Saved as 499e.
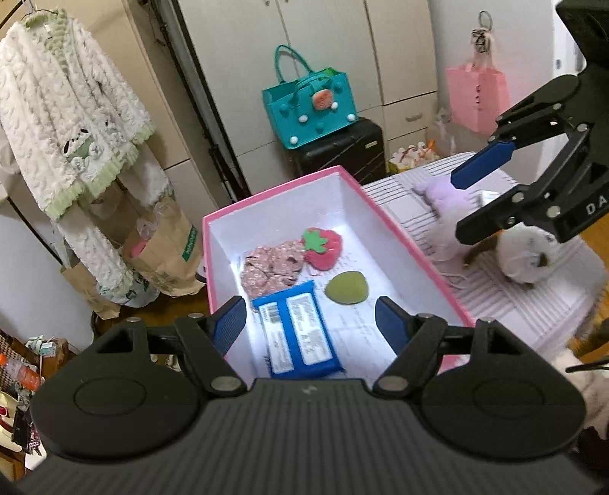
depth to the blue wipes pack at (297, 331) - 31.9 centimeters.
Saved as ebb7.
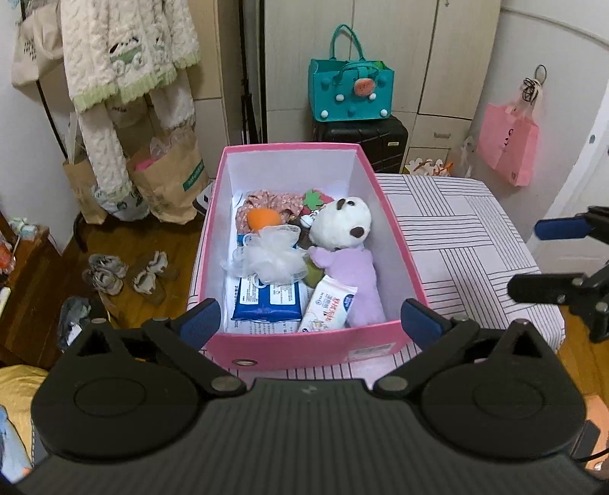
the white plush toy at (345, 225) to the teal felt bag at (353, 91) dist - 73.2 centimeters.
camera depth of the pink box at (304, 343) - 22.6 centimeters.
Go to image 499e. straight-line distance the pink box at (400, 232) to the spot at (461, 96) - 104.5 centimeters.
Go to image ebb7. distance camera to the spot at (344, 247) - 36.5 centimeters.
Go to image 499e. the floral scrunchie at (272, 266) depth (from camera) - 38.1 centimeters.
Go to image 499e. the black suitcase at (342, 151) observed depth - 97.4 centimeters.
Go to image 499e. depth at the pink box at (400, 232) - 28.2 centimeters.
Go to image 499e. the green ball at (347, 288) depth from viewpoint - 36.0 centimeters.
